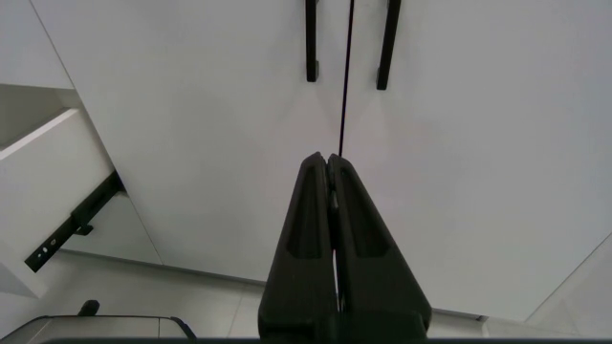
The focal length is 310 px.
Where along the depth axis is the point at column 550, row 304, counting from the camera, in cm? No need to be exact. Approximately 58 centimetres
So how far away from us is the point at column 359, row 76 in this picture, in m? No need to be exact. Approximately 0.36 metres
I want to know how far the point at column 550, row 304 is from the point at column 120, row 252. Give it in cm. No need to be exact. Approximately 90 centimetres
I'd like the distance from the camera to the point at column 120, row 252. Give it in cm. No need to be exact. Approximately 72 centimetres
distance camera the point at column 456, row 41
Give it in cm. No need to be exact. Approximately 32 centimetres
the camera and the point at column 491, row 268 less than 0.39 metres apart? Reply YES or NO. NO
